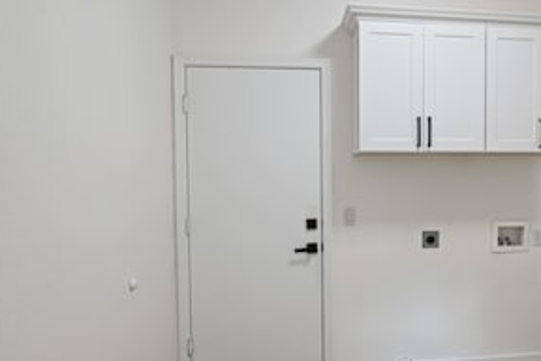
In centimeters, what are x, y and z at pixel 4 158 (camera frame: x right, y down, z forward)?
(-67, -6, 140)

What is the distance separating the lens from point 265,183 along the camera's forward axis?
3.05m

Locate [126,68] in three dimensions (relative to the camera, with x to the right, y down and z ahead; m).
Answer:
(-0.63, -0.52, 2.33)

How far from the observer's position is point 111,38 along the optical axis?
2.15 metres

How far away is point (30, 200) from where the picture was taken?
1.53 m

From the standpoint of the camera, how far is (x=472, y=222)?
300 centimetres

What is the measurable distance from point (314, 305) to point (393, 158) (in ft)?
3.60

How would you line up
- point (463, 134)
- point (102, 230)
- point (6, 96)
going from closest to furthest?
point (6, 96) < point (102, 230) < point (463, 134)

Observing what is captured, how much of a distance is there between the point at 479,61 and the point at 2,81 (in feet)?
7.87

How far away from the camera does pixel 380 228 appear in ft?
9.97

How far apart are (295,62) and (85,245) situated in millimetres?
1701

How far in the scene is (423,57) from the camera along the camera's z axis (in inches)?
106

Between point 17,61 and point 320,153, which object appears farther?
point 320,153

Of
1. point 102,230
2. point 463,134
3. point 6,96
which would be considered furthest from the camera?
point 463,134

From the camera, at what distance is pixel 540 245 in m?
2.96

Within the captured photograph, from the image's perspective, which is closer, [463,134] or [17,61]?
[17,61]

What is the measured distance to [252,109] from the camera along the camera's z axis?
303 cm

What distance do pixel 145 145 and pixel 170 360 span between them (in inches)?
51.5

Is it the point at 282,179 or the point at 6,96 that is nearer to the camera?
the point at 6,96

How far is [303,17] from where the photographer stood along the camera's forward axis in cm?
299

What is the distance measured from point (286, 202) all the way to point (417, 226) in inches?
35.4

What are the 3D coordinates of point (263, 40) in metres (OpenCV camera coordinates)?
(-0.01, -0.90, 3.02)

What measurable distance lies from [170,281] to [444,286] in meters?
1.77
